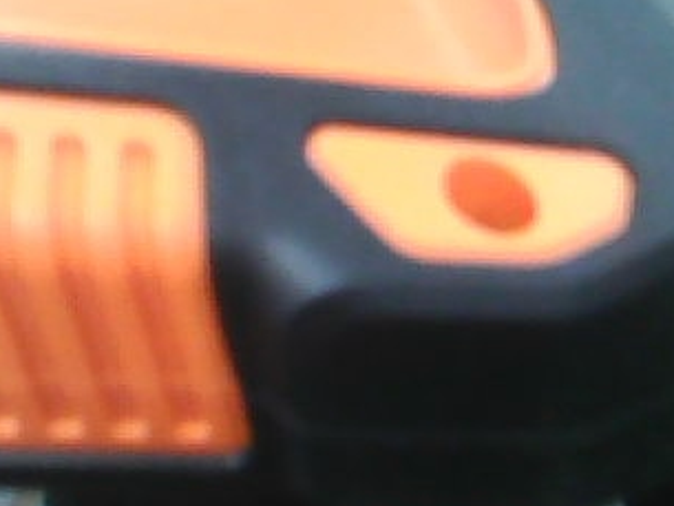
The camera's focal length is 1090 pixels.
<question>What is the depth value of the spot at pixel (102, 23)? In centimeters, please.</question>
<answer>That's 6.8cm.</answer>
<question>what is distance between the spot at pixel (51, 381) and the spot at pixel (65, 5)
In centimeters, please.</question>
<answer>About 2.4cm.</answer>
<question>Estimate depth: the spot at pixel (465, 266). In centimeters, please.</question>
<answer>Maybe 6.9cm.</answer>
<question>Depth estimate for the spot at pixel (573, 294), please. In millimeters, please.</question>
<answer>Somewhere near 66mm.</answer>
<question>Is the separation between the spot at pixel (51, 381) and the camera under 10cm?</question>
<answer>Yes.</answer>
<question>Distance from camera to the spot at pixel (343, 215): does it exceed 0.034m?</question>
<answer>Yes.</answer>
